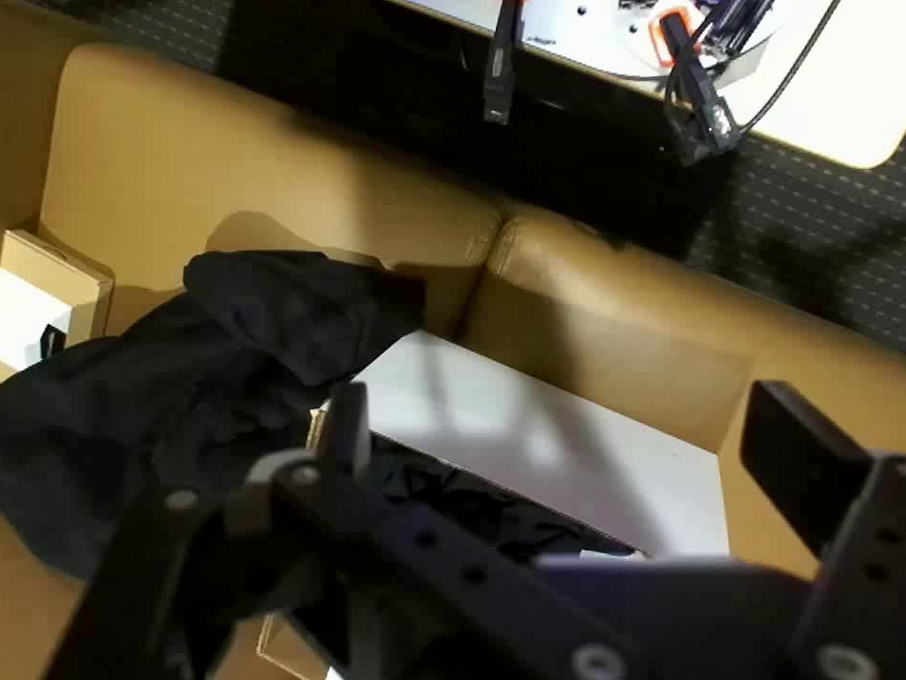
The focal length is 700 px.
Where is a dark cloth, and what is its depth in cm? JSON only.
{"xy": [159, 405], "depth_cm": 76.7}
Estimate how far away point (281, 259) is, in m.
0.792
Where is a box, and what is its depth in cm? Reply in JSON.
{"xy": [53, 292], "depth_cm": 88.6}
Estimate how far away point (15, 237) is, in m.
0.879
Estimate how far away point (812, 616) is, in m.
0.076
